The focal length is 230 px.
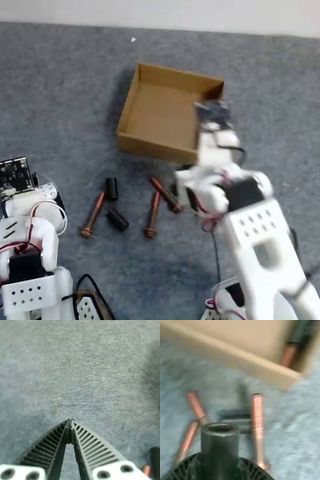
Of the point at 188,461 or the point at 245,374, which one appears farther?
the point at 245,374

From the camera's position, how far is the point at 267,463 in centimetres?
20.6

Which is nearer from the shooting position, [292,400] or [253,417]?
[253,417]

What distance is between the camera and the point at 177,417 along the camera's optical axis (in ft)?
0.735

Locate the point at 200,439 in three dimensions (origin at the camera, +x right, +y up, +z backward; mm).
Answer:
(-38, -38, -219)

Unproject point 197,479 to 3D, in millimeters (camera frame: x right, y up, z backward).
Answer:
(-20, -37, -106)

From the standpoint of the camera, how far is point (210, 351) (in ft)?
0.639

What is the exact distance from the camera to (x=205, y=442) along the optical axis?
10.2 centimetres

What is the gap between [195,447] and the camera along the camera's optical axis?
0.218m

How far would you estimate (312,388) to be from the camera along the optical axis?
21.9cm

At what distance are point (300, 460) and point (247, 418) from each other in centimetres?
6.2

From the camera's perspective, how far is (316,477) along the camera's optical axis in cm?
20.6

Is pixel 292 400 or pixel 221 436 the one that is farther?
pixel 292 400

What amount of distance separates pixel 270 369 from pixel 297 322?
6.7 cm

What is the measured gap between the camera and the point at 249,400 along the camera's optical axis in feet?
0.727

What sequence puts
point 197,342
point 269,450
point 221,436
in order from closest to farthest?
point 221,436 → point 197,342 → point 269,450

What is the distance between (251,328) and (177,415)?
0.359ft

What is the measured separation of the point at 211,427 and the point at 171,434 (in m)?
0.130

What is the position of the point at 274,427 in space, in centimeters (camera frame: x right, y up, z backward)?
(3.2, -2.6, -21.6)

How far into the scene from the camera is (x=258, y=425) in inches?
7.72

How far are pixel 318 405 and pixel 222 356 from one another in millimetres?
98

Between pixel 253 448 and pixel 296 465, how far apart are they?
41mm

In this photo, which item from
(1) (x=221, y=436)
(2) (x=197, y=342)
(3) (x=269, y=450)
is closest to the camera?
(1) (x=221, y=436)
